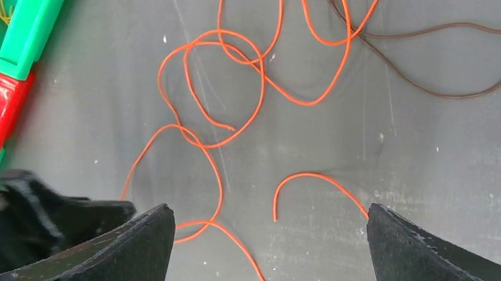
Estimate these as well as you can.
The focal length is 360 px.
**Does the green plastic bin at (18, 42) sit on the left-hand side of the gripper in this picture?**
yes

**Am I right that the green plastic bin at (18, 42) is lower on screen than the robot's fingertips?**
no

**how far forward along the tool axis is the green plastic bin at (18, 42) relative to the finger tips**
~0.242m

